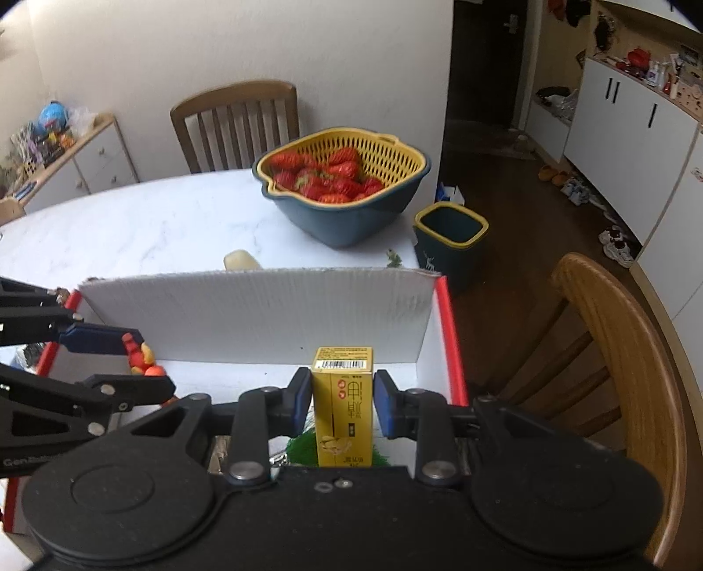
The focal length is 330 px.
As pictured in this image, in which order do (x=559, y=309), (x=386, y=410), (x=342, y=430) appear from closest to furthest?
(x=386, y=410) → (x=342, y=430) → (x=559, y=309)

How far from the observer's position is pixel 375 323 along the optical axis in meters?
0.232

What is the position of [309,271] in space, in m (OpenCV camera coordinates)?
(-0.022, -0.017, 0.197)

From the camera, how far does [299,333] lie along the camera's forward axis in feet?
0.797

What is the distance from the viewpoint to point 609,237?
140.0 cm

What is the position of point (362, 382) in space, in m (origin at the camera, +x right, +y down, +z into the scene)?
(0.007, 0.035, 0.134)

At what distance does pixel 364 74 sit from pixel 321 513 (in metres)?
1.190

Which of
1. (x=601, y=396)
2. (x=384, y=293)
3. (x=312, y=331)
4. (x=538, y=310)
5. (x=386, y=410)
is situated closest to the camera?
(x=386, y=410)

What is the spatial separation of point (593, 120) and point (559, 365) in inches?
79.13

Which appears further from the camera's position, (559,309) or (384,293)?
(559,309)

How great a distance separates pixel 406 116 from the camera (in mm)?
1043

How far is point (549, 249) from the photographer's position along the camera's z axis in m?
1.456

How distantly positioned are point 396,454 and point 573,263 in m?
0.312

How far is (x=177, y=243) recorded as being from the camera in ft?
1.288

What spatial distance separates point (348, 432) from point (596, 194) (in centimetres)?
241.1

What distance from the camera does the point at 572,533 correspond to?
3.3cm

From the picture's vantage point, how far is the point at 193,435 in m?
0.068

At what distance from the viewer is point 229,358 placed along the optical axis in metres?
0.271

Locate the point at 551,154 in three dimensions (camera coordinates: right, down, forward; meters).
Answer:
(1.586, -1.123, 1.971)

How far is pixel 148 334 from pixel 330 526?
0.262 m

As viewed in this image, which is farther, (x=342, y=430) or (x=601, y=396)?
(x=601, y=396)

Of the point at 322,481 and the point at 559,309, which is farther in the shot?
the point at 559,309

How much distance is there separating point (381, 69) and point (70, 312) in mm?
1136
